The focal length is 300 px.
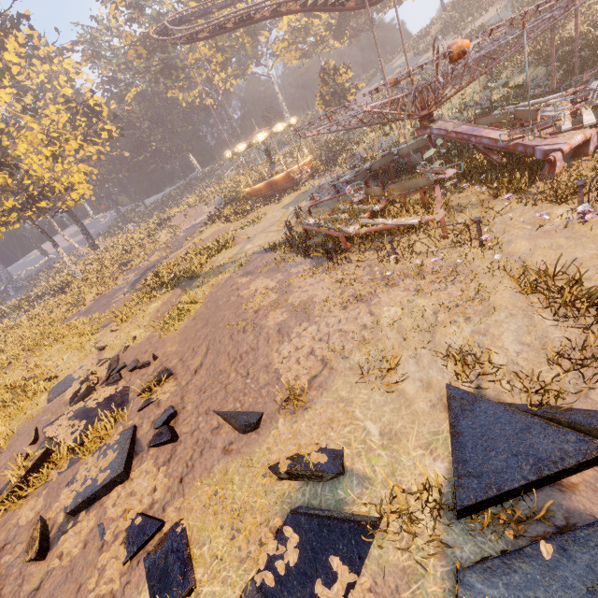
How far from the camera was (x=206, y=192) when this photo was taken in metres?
47.9

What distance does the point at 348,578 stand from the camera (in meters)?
3.42

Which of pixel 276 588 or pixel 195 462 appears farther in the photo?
pixel 195 462

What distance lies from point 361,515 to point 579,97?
38.5 ft

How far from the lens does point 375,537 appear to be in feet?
12.0

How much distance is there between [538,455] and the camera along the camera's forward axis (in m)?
3.36

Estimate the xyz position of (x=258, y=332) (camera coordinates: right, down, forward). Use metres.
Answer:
(-1.14, 0.93, 8.36)

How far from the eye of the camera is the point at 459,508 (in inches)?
120

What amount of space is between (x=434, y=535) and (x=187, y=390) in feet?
21.2

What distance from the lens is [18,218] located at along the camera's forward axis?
83.1 ft

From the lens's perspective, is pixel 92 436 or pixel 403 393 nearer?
pixel 403 393

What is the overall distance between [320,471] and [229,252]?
572 inches

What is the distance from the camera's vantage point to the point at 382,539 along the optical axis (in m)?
3.55

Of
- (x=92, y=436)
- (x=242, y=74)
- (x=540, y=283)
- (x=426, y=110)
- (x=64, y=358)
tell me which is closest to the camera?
(x=540, y=283)

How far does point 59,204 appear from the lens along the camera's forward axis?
29.7 metres

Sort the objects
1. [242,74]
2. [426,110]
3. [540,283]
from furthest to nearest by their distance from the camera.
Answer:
[242,74] > [426,110] > [540,283]

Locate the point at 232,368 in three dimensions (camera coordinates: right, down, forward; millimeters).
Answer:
(-1777, 1852, 7953)

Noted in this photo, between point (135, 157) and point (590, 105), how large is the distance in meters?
73.5

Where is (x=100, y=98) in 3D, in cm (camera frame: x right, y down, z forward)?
(-2559, -2583, 3853)

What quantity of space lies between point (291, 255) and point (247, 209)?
15.2m

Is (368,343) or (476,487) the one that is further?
(368,343)

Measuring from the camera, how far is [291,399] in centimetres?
591

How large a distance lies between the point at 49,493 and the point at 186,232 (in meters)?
33.9
